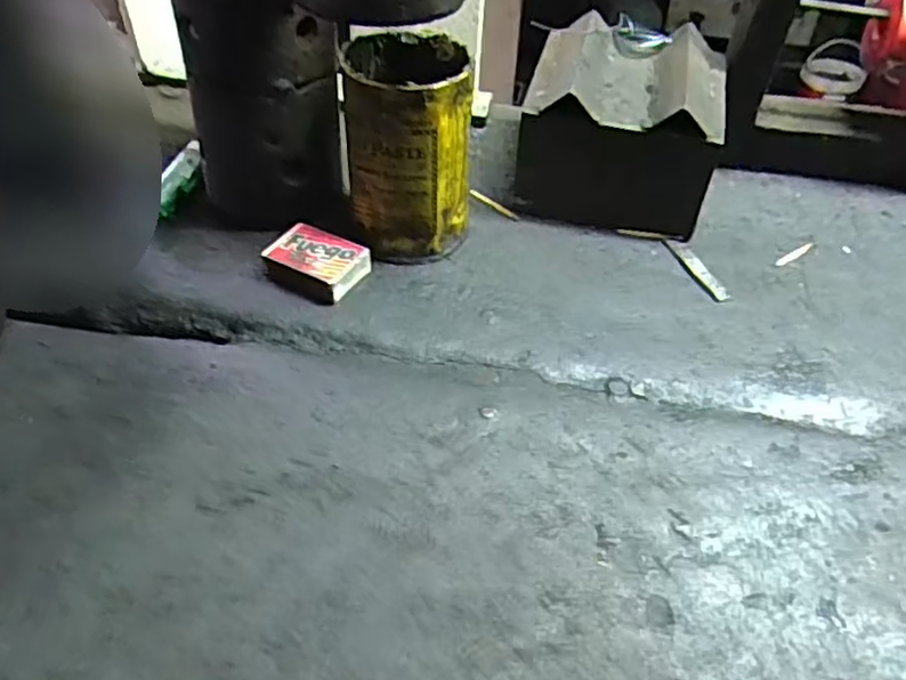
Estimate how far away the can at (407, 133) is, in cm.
44.0
